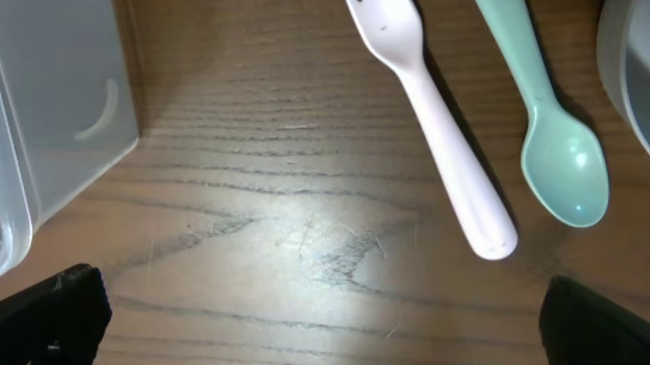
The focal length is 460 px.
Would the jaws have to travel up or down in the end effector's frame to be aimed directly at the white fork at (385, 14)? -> up
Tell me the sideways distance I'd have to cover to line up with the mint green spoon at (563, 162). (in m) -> right 0.107 m
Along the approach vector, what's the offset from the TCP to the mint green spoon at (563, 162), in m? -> 0.106 m
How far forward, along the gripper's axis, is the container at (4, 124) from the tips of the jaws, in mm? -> 49 mm
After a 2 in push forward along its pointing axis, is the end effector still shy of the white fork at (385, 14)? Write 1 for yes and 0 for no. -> 1
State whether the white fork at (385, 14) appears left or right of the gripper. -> right
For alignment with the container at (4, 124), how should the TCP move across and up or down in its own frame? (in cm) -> left 9.1 cm, up 2.1 cm
